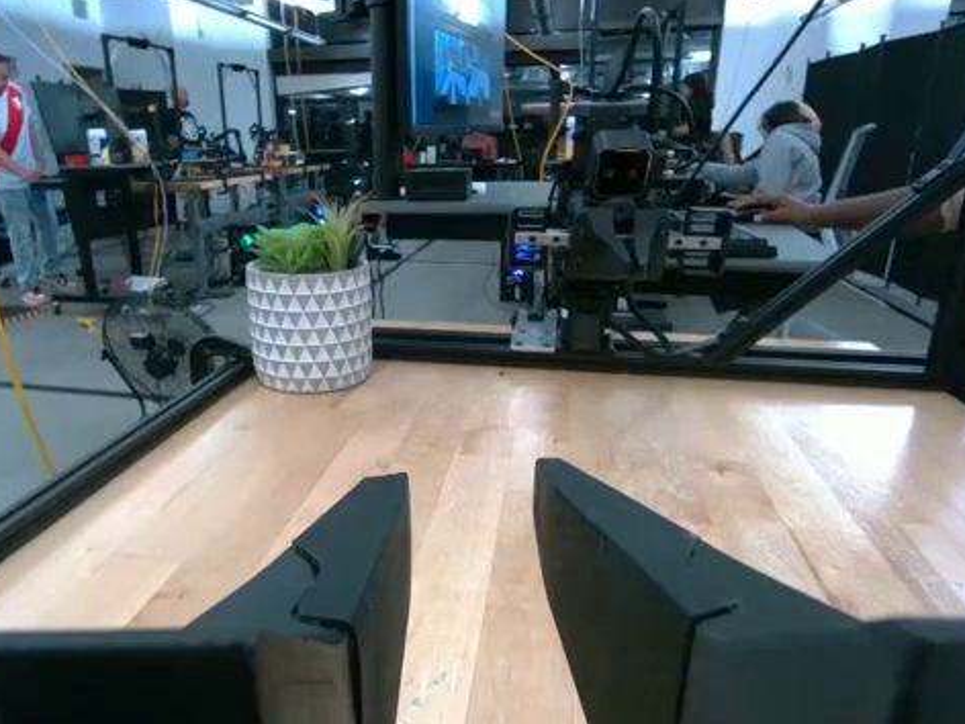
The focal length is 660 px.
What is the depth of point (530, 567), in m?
0.41
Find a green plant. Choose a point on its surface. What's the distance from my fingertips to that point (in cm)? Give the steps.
Where the fingertips would meet: at (465, 482), depth ≈ 11.0 cm
Green plant: at (305, 248), depth ≈ 67.7 cm
Forward = object depth − fingertip depth = 67.7 − 11.0 = 56.7 cm
Right of the fingertips ≈ -11.0 cm
Down from the fingertips ≈ -14.0 cm
Straight-line distance = √(forward² + right² + down²) = √(56.7² + (-11.0)² + (-14.0)²) = 59.4 cm
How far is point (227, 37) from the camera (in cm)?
538.3
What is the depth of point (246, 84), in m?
5.49
